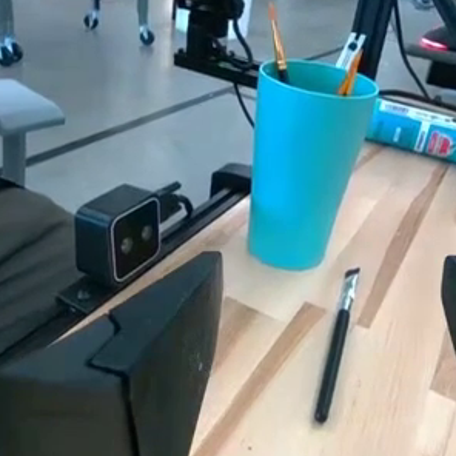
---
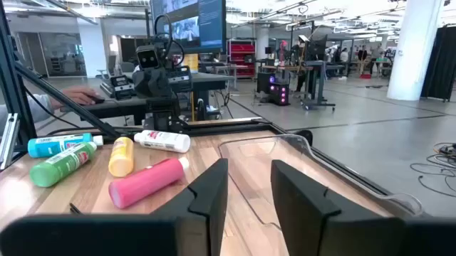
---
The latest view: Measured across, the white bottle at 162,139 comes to 4.8cm.
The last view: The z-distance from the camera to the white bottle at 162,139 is 62.3cm.
